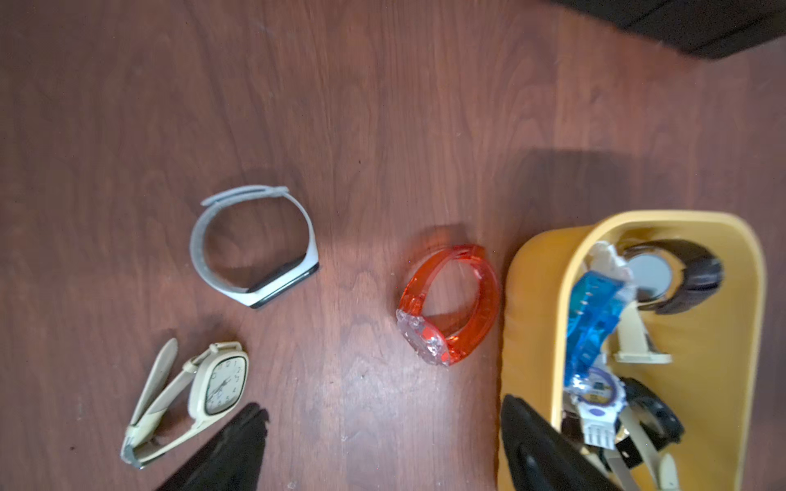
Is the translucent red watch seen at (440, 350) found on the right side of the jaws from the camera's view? Yes.
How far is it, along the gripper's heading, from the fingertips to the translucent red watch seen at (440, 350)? Approximately 61 mm.
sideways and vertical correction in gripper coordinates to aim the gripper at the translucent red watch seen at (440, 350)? 31 mm to the right, 39 mm down.
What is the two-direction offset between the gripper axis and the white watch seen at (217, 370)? 94 mm to the left, 35 mm down.
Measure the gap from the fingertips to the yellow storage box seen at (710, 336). Approximately 253 mm.
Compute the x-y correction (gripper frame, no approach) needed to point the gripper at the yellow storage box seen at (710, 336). 232 mm to the right, 53 mm down.
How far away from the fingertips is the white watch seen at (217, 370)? Approximately 109 mm.
